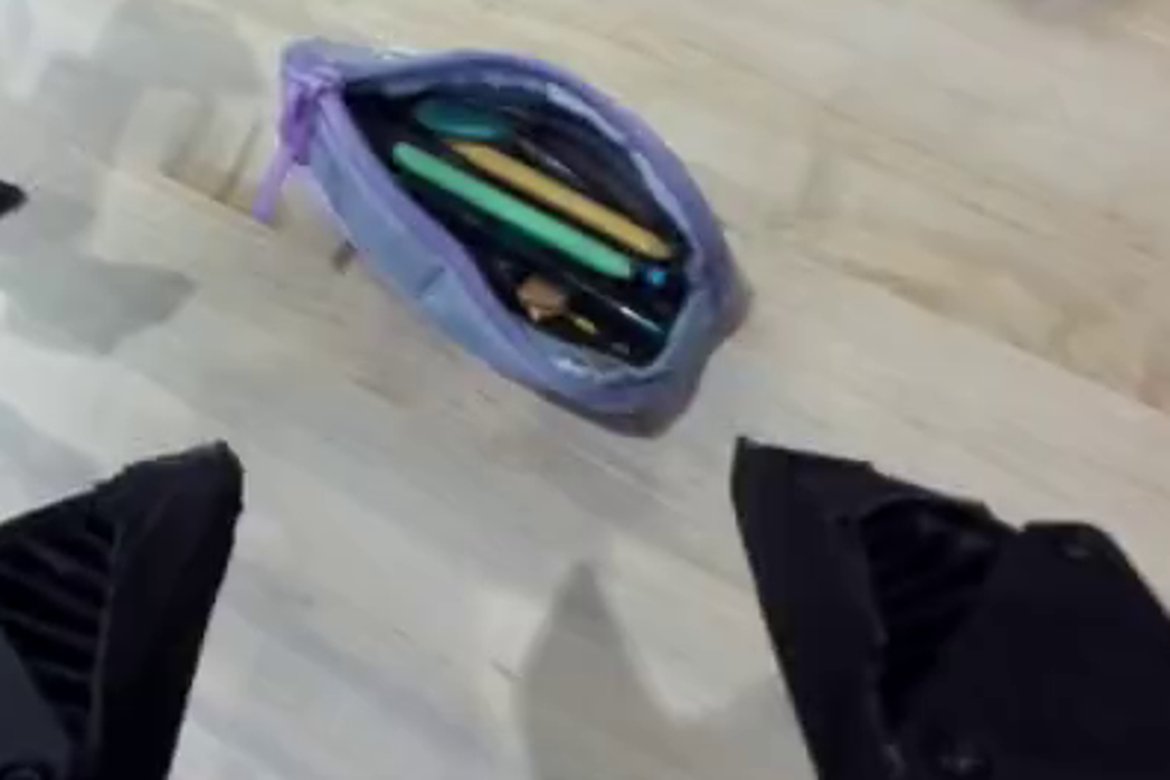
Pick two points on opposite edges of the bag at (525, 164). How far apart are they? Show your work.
Actual span: about 10.0 cm
Opposite edges: (429, 315), (579, 81)
Span in the image = sqrt((579 - 429)^2 + (315 - 81)^2) = 278 px
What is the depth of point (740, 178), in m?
0.467
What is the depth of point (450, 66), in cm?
40.5
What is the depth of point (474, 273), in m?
0.391
